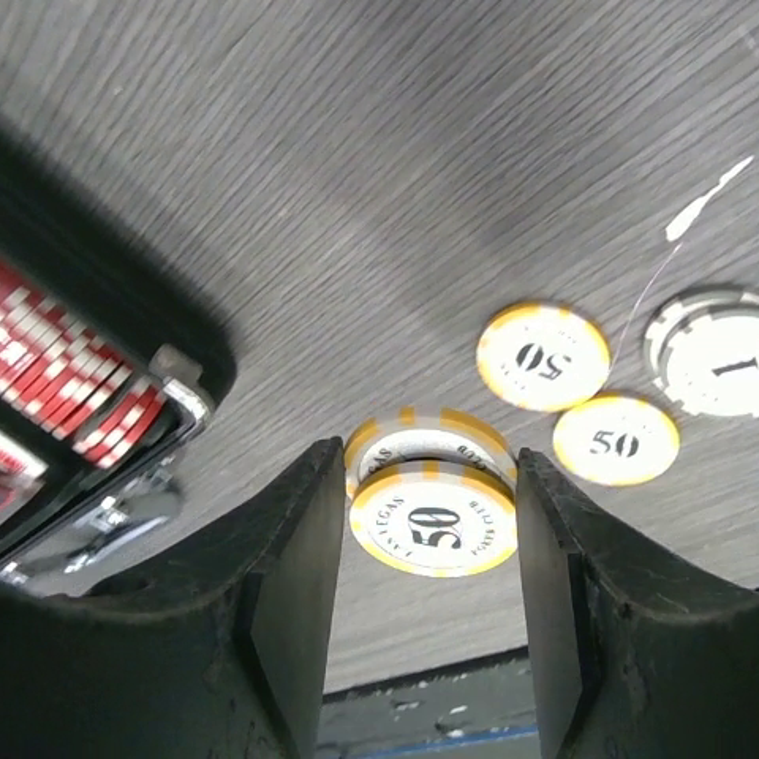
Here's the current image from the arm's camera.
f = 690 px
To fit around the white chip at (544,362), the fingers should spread 4.0 cm.
